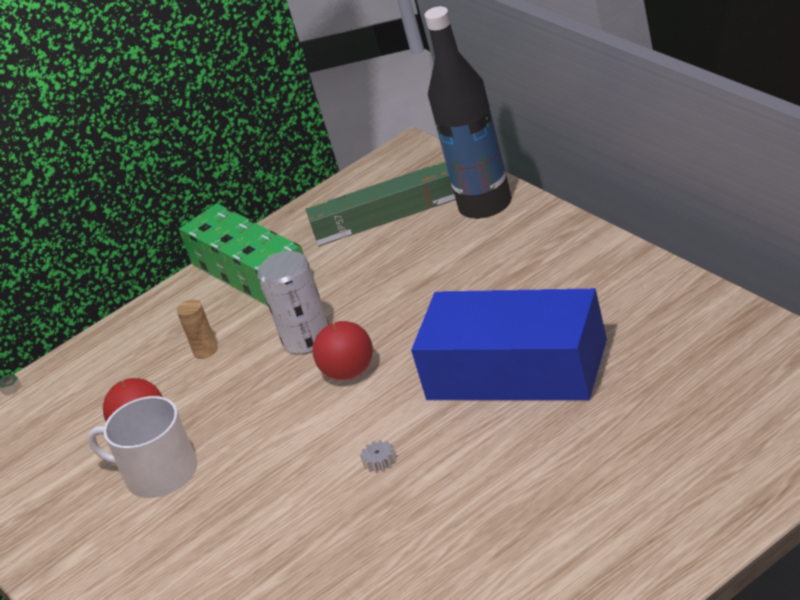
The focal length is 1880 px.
The camera sees the mug at pixel [148, 447] at a depth of 2.21 m.
The estimated depth of the gear at pixel [378, 456] from the camera is 2.19 m.
From the lens, point [433, 170] is about 2.60 m away.
The nut at pixel [9, 384] lies at a distance from the cylinder at pixel [197, 329] of about 0.27 m.
The distance from the camera to the nut at pixel [9, 384] is 2.49 m.
